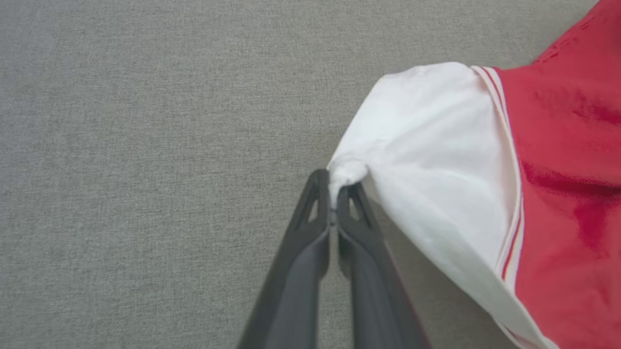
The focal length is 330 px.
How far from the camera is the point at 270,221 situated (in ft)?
0.665

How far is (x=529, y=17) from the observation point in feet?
0.977

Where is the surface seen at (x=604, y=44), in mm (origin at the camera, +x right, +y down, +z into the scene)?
(267, -118, 276)

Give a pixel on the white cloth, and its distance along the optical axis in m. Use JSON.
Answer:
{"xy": [429, 147], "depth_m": 0.148}

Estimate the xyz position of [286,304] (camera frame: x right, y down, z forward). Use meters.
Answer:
(-0.005, 0.025, 0.065)

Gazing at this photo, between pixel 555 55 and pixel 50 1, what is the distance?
1.411ft

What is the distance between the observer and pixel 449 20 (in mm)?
282

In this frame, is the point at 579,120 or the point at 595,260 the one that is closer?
the point at 595,260

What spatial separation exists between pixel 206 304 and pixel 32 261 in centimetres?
10.1

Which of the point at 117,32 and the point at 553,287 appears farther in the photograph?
the point at 117,32

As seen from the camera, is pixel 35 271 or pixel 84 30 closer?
pixel 35 271

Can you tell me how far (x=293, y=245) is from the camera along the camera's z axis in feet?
0.253

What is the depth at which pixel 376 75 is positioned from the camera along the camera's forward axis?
9.80 inches

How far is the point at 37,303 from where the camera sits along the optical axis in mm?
178

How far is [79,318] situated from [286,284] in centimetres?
17.0

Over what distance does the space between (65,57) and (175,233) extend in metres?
0.163

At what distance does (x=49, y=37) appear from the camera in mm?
245

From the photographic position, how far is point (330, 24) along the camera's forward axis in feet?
0.876
